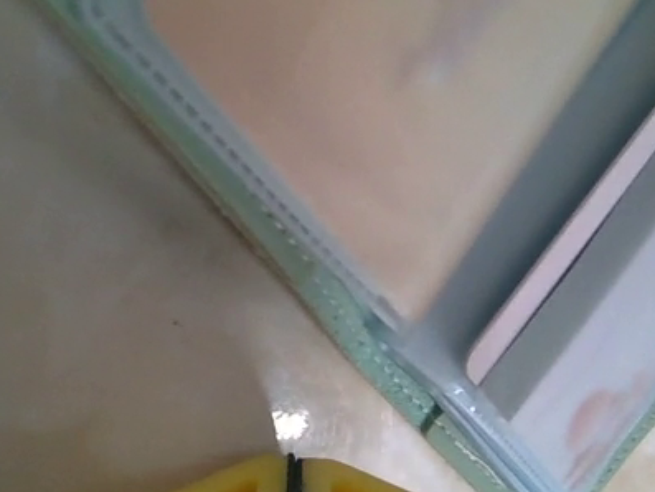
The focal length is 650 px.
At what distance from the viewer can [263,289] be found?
0.088 meters

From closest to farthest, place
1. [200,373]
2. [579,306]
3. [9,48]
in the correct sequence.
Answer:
[9,48] < [200,373] < [579,306]

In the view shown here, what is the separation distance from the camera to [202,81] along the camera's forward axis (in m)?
0.076

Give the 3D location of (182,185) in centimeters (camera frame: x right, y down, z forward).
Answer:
(-1.8, -0.7, 7.8)

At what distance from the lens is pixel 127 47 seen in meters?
0.071

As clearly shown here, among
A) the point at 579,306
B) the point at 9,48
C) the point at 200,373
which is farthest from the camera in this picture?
the point at 579,306

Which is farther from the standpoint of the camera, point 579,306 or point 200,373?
point 579,306

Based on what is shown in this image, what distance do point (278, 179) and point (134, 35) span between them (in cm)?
2.5

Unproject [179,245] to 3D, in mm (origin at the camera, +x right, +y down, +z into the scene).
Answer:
(-18, 0, 80)

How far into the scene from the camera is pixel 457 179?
0.100m

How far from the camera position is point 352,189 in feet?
0.297

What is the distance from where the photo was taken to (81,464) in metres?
0.079

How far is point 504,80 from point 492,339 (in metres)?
0.039

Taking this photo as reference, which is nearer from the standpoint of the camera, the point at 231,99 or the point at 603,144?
the point at 231,99

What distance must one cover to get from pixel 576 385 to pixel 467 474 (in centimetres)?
2.6

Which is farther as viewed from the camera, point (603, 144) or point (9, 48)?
point (603, 144)

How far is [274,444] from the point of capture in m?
0.095

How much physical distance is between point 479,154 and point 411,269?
0.021 m

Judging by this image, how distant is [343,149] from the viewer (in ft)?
0.290

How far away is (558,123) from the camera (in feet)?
0.358

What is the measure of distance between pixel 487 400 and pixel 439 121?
0.144ft

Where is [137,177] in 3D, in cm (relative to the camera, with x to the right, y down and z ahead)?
(-2.2, -0.8, 7.5)

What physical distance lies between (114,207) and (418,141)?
44 millimetres
